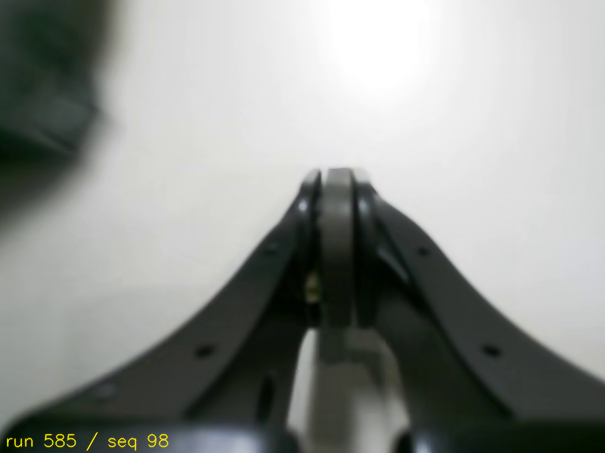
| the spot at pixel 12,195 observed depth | 14.0cm |
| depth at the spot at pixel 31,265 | 13.7cm |
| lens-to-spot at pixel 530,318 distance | 10.8cm |
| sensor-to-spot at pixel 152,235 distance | 12.7cm |
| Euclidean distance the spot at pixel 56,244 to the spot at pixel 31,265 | 1.2cm |
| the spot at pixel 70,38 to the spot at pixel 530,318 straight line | 17.6cm |
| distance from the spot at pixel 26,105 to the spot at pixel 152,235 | 5.8cm |
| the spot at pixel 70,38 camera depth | 13.5cm |
